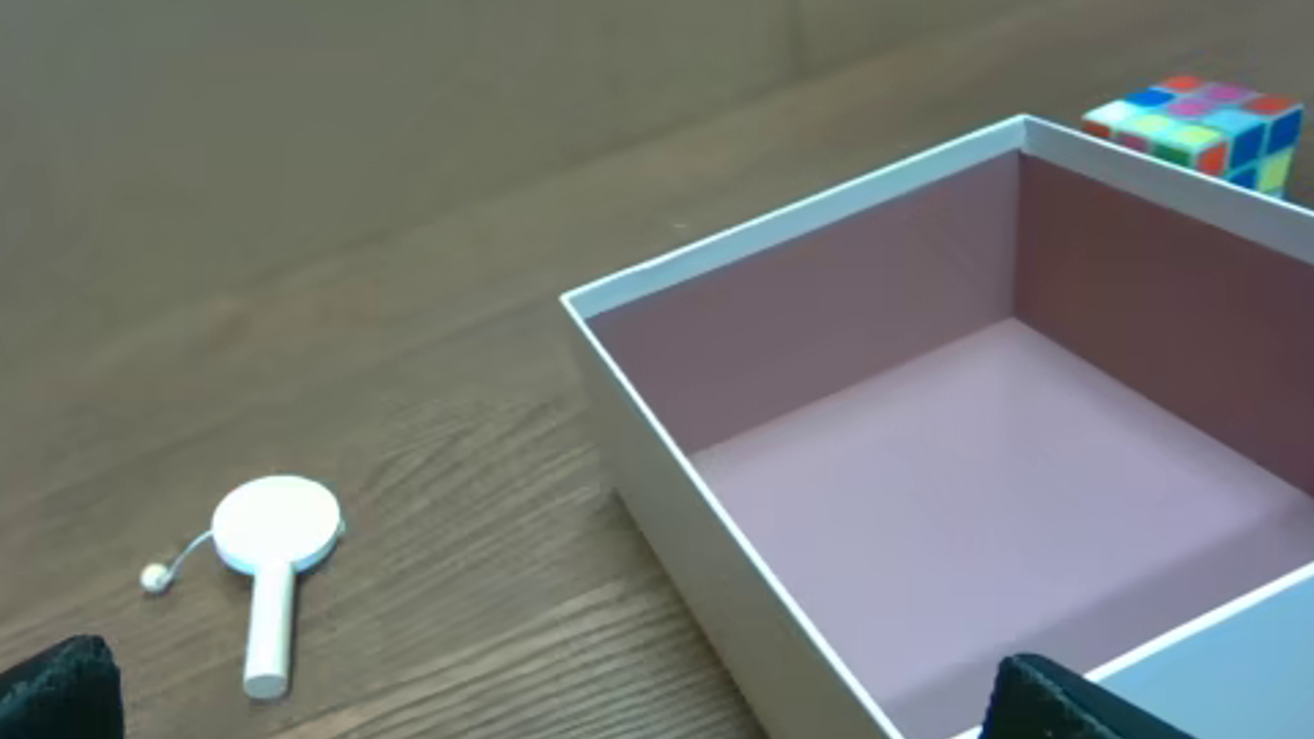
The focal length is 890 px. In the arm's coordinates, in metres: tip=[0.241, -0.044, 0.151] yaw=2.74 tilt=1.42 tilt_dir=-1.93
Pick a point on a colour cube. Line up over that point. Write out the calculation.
Colour cube: pixel (1222, 130)
Going straight down, the gripper lands: below the picture
Gap right in the picture: about 0.248 m
Gap up in the picture: about 0.287 m
Picture right, in the arm's axes = (cos(yaw), sin(yaw)) = (cos(2.74), sin(2.74)) = (-0.920, 0.391)
Picture up, in the arm's axes = (-sin(yaw), cos(yaw)) = (-0.391, -0.920)
Move = gap right * picture right + gap up * picture up = 0.248 * (-0.920, 0.391) + 0.287 * (-0.391, -0.920) = (-0.340, -0.167) m
Target = tip + move = (0.241, -0.044) + (-0.340, -0.167) = (-0.099, -0.211) m
Distance to move = sqrt((-0.340)^2 + (-0.167)^2) = 0.379 m
Lined up before moving (within 0.02 m)? 0.379 >= 0.02, so no
